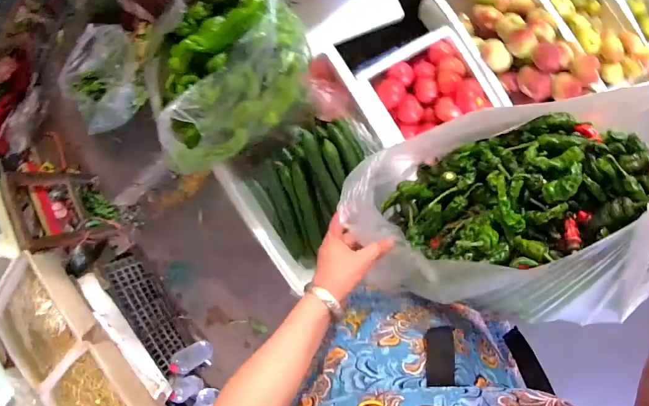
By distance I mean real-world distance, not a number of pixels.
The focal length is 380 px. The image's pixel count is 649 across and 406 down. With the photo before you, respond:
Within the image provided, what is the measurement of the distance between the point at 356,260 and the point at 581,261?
0.864 feet

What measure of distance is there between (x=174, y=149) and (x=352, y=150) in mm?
410

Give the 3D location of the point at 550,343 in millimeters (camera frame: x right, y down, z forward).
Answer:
(725, 449, 1009)

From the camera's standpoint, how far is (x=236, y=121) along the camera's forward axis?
0.781m

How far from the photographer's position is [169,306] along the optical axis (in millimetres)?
1286

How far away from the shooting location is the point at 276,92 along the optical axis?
0.771 meters

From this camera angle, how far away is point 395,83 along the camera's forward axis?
894 mm

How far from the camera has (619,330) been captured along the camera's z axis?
0.950m

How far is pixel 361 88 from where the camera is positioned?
2.900ft

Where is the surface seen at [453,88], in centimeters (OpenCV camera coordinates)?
(31.1, -29.7, 88.8)

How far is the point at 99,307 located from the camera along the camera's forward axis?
36.52 inches

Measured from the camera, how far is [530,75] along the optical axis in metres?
0.813

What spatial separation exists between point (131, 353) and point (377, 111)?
2.982 feet

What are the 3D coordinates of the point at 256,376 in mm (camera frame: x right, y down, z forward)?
(-77, 178, 366)

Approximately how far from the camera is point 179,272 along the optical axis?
133.1 cm
